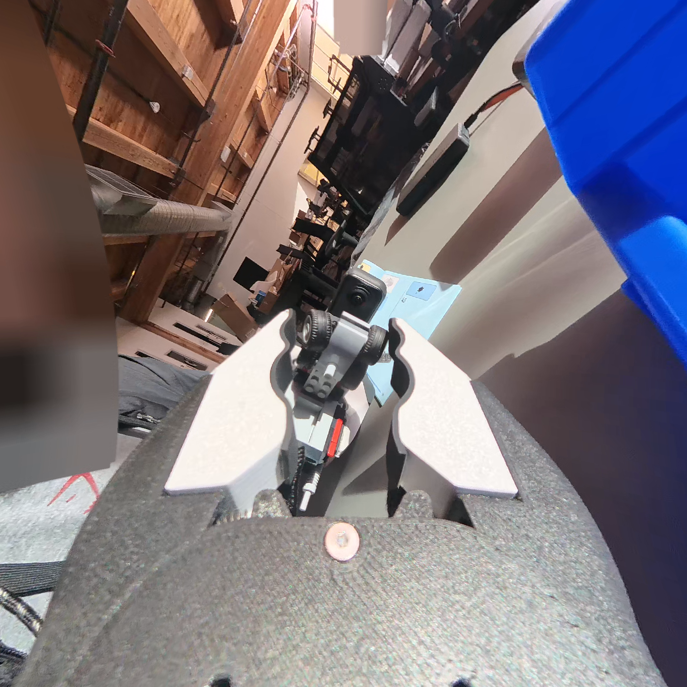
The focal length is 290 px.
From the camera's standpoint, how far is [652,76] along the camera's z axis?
0.095 m

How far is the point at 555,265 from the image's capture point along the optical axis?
0.175 metres

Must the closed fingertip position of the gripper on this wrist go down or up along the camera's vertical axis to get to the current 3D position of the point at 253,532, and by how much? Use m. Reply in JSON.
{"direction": "down", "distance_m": 0.048}

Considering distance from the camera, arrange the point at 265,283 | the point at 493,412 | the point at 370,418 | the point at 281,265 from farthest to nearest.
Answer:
1. the point at 281,265
2. the point at 265,283
3. the point at 370,418
4. the point at 493,412

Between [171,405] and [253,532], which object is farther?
[171,405]

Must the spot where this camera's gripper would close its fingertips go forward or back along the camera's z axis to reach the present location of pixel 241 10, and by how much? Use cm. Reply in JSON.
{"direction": "forward", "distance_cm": 399.0}

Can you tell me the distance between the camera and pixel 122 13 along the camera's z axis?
223.2 cm

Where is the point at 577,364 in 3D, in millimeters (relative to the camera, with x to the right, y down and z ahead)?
(112, 10, 138)

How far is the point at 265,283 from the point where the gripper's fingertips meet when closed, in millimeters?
2680

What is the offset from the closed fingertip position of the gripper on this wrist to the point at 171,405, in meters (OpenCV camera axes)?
(-0.205, 0.089, 0.193)

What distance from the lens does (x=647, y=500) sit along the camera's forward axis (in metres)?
0.098

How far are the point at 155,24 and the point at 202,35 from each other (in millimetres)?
1655

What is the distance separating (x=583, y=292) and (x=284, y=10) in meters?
6.783

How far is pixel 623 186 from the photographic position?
10.5cm

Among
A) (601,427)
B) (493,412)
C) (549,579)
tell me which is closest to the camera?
(549,579)

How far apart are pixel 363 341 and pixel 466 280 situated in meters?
0.151

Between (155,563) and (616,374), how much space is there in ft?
0.548

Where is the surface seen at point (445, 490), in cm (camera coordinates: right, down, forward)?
(2.3, 3.3, 6.4)

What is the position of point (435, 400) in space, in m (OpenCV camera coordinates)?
(0.028, 0.017, 0.086)

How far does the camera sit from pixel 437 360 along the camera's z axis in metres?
0.103

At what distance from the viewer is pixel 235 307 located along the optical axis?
2664mm

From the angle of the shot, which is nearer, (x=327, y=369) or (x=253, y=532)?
(x=253, y=532)

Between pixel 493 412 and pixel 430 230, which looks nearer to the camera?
pixel 493 412

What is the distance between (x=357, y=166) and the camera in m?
1.329

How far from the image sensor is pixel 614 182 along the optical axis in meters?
0.109

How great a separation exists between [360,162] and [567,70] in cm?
141.7

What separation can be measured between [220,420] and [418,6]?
4.540 ft
